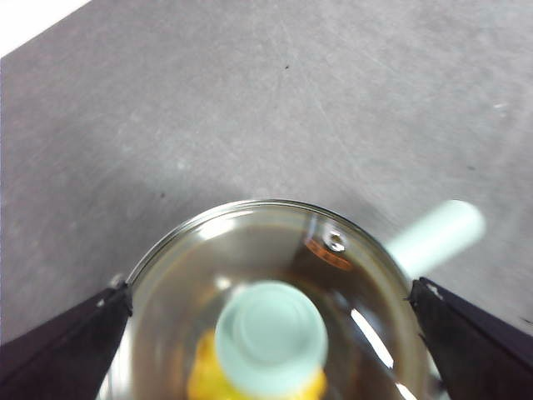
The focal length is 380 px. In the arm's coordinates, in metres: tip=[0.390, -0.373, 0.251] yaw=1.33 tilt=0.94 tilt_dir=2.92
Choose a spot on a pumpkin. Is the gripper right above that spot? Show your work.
Pumpkin: pixel (204, 382)
Where the gripper would land: (277, 318)
Offset right in the picture ≈ -0.039 m
Offset up in the picture ≈ -0.014 m
Picture right, in the arm's axes = (cos(yaw), sin(yaw)) = (cos(1.33), sin(1.33)) = (0.238, 0.971)
Picture up, in the arm's axes = (-sin(yaw), cos(yaw)) = (-0.971, 0.238)
Move = offset right * picture right + offset up * picture up = -0.039 * (0.238, 0.971) + (-0.014) * (-0.971, 0.238) = (0.004, -0.041) m
Goal = tip + move = (0.390, -0.373) + (0.004, -0.041) = (0.394, -0.414) m
Length of the move = sqrt(0.004^2 + (-0.041)^2) = 0.041 m
Lined up (within 0.02 m)? 0.041 >= 0.02, so no
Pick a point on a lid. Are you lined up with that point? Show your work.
Lid: pixel (251, 242)
Where the gripper would land: (277, 318)
Offset right in the picture ≈ -0.016 m
Offset up in the picture ≈ 0.056 m
Picture right, in the arm's axes = (cos(yaw), sin(yaw)) = (cos(1.33), sin(1.33)) = (0.238, 0.971)
Picture up, in the arm's axes = (-sin(yaw), cos(yaw)) = (-0.971, 0.238)
Move = offset right * picture right + offset up * picture up = -0.016 * (0.238, 0.971) + 0.056 * (-0.971, 0.238) = (-0.058, -0.002) m
Goal = tip + move = (0.390, -0.373) + (-0.058, -0.002) = (0.332, -0.375) m
Length of the move = sqrt((-0.058)^2 + (-0.002)^2) = 0.058 m
Lined up (within 0.02 m)? 0.058 >= 0.02, so no
